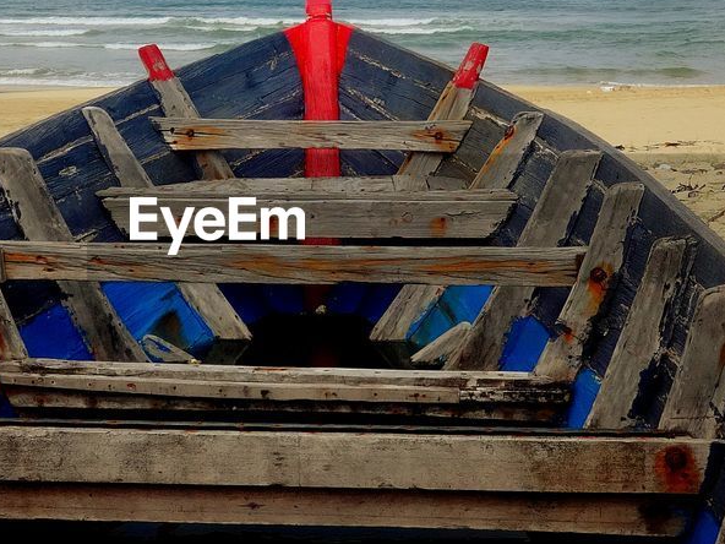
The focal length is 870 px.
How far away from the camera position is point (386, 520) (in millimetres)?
2304

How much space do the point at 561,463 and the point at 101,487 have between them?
1.18 metres

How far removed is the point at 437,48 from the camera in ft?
90.6

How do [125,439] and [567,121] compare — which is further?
[567,121]

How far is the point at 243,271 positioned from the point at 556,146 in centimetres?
181

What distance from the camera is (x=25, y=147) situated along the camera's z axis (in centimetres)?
383

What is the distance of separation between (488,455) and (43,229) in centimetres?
239

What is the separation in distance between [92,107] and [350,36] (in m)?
2.47

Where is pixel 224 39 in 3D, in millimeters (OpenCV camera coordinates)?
(-4878, -8223, 30000)

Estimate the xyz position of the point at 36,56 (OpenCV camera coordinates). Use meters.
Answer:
(-9.95, -6.56, 25.63)

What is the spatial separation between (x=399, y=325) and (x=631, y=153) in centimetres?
723

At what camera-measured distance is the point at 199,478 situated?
7.29 ft

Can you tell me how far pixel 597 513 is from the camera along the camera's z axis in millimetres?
2305

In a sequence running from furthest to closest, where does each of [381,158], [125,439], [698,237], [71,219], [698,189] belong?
[698,189] → [381,158] → [71,219] → [698,237] → [125,439]

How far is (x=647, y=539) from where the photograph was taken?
2.61 metres

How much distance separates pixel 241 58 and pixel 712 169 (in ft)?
20.6

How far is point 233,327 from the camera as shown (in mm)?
4574

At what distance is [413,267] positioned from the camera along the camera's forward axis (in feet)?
10.4

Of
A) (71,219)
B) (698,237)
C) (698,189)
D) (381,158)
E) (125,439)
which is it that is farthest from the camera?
(698,189)

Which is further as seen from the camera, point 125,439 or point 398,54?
point 398,54

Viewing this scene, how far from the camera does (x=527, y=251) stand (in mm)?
3201

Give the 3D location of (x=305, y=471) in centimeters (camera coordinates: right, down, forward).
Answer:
(-15, 50, 221)

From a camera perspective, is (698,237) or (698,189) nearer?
(698,237)
